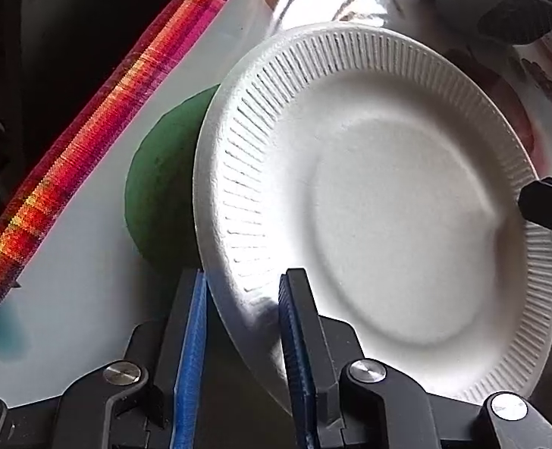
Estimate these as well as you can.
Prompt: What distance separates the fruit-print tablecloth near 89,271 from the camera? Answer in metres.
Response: It's roughly 0.129 metres from the lens.

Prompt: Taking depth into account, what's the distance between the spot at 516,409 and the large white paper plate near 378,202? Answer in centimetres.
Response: It's about 11.6 centimetres.

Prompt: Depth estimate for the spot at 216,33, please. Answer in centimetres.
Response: Roughly 18.1 centimetres.

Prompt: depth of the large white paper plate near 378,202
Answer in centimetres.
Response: About 17.9 centimetres.

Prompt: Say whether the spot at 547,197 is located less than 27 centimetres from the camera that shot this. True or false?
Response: True

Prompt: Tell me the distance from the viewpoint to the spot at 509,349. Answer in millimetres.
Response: Estimated at 176 millimetres.

